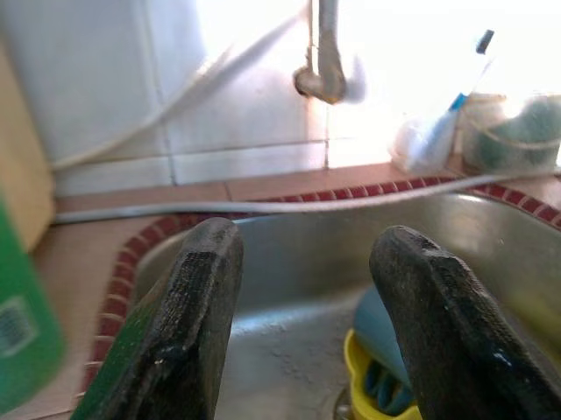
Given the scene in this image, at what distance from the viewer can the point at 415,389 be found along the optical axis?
0.07 meters

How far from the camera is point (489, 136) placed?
388 millimetres

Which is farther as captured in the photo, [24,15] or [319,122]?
[319,122]

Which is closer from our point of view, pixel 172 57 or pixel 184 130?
pixel 172 57

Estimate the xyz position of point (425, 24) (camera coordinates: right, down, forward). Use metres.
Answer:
(0.165, -0.214, 0.408)

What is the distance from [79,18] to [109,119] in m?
0.09

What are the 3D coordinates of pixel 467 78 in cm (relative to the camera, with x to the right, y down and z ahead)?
(19.4, -13.7, 37.1)

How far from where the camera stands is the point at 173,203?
34.9 cm

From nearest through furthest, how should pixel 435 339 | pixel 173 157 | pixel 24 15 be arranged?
pixel 435 339
pixel 24 15
pixel 173 157

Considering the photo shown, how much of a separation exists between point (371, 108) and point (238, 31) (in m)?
0.18

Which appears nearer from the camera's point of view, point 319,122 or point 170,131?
point 170,131

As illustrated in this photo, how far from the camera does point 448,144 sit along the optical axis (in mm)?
416

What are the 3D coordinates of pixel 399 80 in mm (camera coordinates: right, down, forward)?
(142, -156, 433)

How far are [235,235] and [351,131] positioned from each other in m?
0.39

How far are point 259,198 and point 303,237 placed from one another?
0.212 ft

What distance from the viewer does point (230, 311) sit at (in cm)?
8.0

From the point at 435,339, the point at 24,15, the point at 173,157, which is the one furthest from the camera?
the point at 173,157

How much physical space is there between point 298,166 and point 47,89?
0.27 metres

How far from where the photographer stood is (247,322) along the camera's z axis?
0.40 metres

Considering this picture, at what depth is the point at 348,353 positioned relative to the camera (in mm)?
325

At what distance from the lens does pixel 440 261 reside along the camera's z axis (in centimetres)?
7.5

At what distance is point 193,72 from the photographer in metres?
0.36

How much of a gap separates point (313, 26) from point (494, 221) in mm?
291
